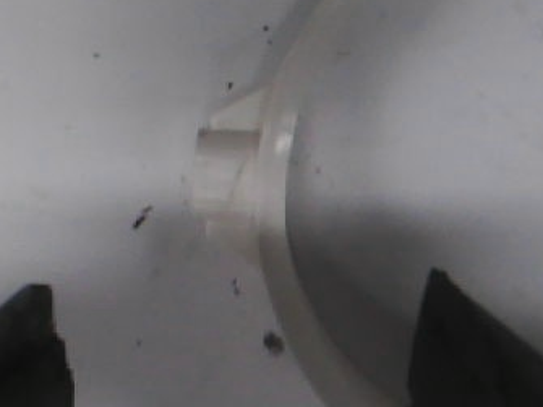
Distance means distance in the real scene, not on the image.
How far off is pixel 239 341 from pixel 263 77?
0.056 meters

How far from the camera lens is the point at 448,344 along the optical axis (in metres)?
0.112

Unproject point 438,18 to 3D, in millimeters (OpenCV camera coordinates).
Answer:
(33, -37, 159)

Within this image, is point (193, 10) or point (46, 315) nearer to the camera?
point (46, 315)

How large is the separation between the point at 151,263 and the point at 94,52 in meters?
0.045

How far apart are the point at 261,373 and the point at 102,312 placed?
36 mm

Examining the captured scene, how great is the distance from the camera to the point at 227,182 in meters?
0.163

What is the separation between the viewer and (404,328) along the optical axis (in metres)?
0.168

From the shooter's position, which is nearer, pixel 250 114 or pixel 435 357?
pixel 435 357

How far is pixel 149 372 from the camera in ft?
0.558

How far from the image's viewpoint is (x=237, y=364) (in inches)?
6.67

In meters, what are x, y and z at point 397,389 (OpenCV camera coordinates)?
(0.026, 0.039, 0.170)

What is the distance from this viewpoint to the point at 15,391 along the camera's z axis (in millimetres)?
100

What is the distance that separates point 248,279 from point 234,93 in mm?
39

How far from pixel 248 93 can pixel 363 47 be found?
25 millimetres

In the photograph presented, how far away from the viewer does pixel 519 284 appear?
0.166 meters

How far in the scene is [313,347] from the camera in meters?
0.165

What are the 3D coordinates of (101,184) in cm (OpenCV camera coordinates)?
(-3.5, -0.4, 16.4)

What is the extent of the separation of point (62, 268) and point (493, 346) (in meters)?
0.097

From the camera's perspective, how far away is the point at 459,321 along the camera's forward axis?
0.368 ft

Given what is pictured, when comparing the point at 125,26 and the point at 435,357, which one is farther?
the point at 125,26
